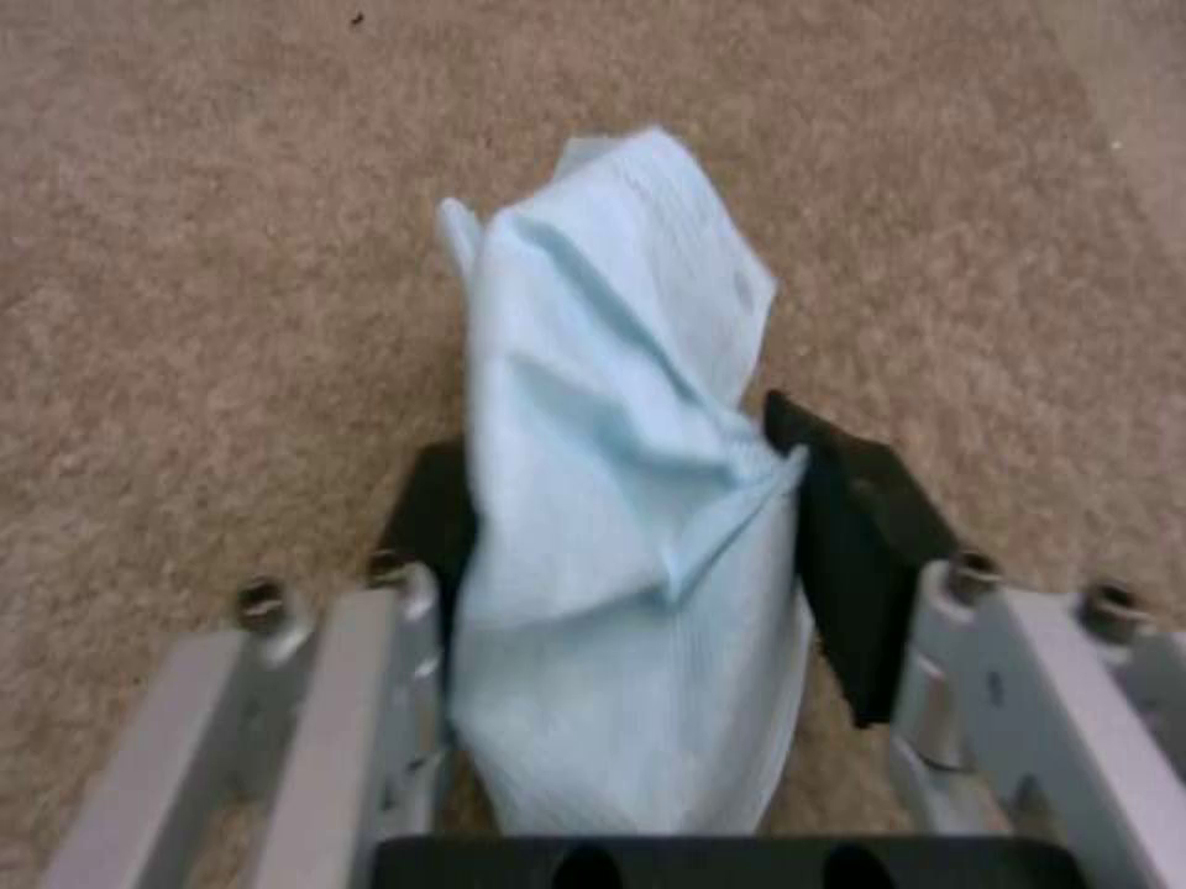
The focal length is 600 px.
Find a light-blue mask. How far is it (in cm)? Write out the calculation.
Pixel: (625, 494)
Edges: (469, 486), (802, 478)
Span in pixels = √((802 − 469)² + (486 − 478)²) = 333 px
True span ≈ 6.1 cm
Depth = focal length × true span / span in pixels = 600 × 6.1 / 333 = 11.0 cm
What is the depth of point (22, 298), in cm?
15.1
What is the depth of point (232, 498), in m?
0.127
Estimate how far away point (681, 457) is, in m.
0.113
